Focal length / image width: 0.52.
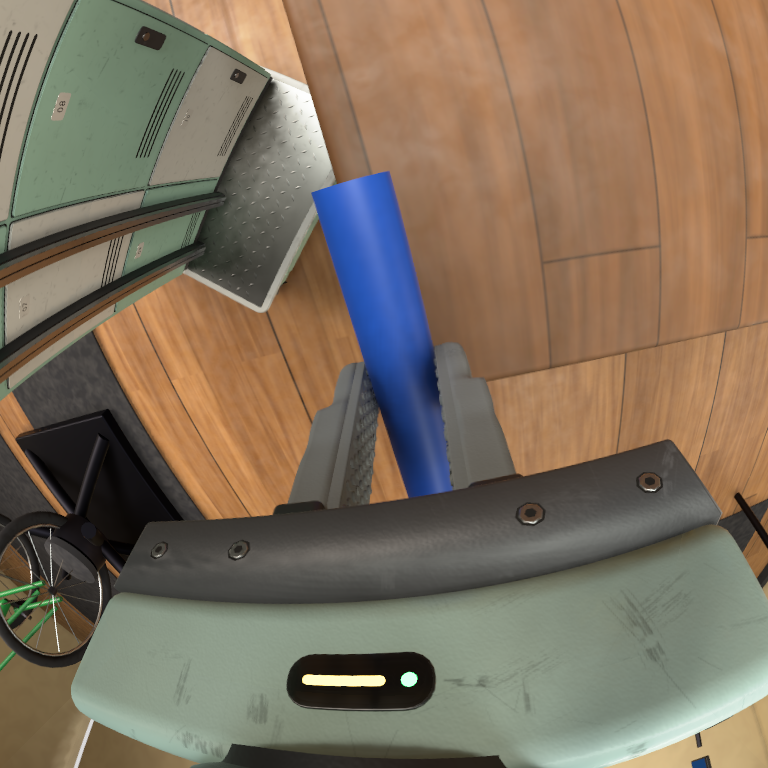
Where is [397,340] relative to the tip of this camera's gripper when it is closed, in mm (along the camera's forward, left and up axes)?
(-25, 4, 11)

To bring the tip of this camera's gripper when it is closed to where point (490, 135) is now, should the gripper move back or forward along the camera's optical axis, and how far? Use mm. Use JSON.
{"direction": "forward", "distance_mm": 99}

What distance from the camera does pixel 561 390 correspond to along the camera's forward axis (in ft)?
4.135

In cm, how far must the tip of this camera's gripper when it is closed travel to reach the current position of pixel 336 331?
106.8

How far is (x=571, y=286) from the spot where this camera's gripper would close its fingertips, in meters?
0.232

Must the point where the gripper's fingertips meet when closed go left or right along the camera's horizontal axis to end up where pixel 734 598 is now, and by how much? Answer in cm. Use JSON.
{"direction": "right", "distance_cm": 3.6}

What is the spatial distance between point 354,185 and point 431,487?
0.118m

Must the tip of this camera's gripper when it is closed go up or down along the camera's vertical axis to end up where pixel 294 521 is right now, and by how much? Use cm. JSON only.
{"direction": "down", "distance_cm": 2.8}

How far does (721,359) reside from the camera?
1.150m

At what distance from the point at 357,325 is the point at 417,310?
0.020 metres

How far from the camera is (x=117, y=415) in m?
1.406

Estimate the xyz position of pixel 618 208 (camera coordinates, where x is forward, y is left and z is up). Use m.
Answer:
(0.269, -0.196, 0.147)

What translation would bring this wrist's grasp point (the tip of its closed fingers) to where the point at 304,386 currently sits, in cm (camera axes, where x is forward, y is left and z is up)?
(115.0, 27.3, -1.2)

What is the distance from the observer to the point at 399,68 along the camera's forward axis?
22.9 cm

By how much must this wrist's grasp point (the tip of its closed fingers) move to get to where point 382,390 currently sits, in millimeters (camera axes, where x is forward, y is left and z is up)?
(-13, 9, -6)

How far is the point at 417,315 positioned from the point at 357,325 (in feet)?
0.066

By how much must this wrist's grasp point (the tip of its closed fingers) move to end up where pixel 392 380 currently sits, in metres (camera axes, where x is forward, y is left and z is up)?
(-0.017, 0.005, -0.002)

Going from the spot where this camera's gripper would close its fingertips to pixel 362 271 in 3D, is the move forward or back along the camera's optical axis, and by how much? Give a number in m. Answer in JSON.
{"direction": "back", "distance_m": 0.036}

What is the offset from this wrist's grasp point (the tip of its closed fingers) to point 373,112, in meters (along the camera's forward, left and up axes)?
(0.096, 0.016, 0.199)

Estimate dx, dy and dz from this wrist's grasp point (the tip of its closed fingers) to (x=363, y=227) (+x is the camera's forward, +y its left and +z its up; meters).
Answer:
(-0.043, 0.014, 0.042)
